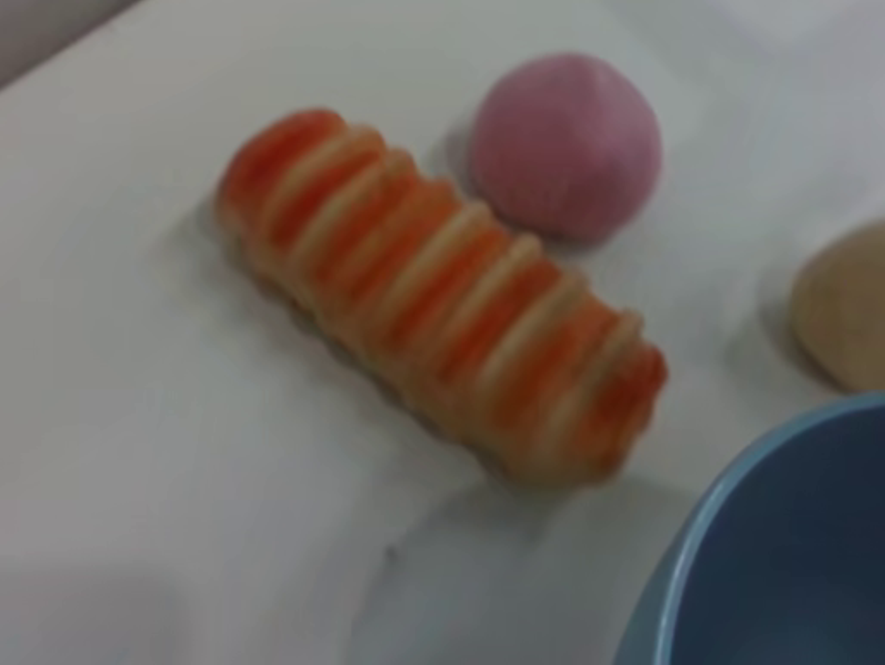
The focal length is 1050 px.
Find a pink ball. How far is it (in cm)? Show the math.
Position in the image: (565, 143)
Edges: (498, 82), (633, 217)
Span in the image = √((633 - 498)² + (217 - 82)²) = 191 px
Physical span ≈ 6.3 cm
Depth = focal length × physical span / span in the image = 1050 × 6.3 / 191 = 34.6 cm
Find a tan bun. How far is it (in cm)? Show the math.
Position in the image: (854, 305)
Edges: (845, 235), (845, 388)
Span in the image = 388 - 235 = 153 px
Physical span ≈ 4.8 cm
Depth = focal length × physical span / span in the image = 1050 × 4.8 / 153 = 32.9 cm
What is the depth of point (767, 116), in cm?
41.2
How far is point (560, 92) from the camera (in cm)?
33.4
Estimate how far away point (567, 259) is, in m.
0.351
